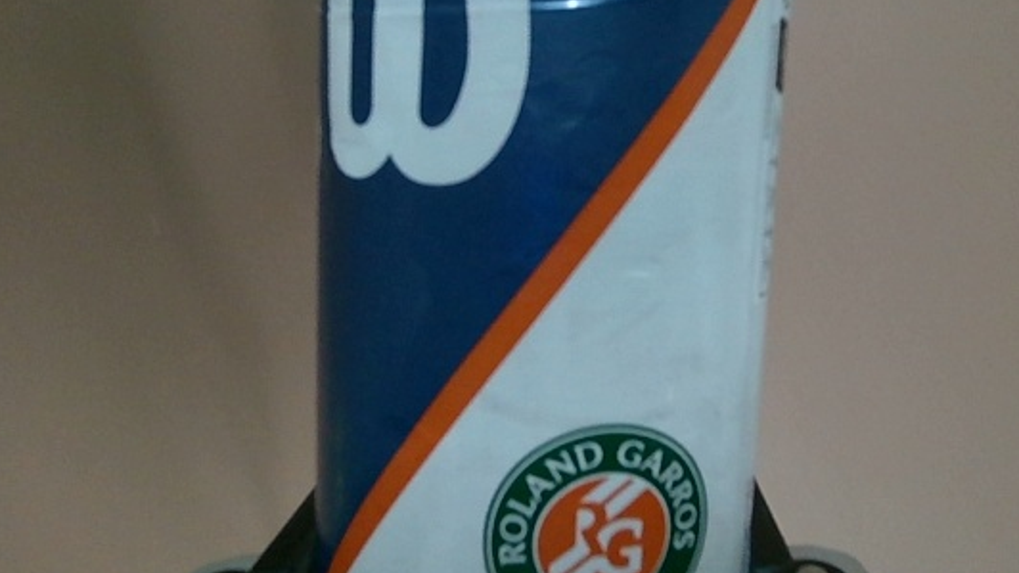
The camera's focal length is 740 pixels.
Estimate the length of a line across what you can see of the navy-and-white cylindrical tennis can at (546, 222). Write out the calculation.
Real span ≈ 6.4 cm
Edge pixels: (320, 221), (770, 223)
Apparent span = sqrt((770 - 320)^2 + (223 - 221)^2) = 450 px
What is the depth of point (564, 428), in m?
0.09
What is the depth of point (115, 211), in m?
0.28
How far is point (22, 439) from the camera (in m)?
0.28
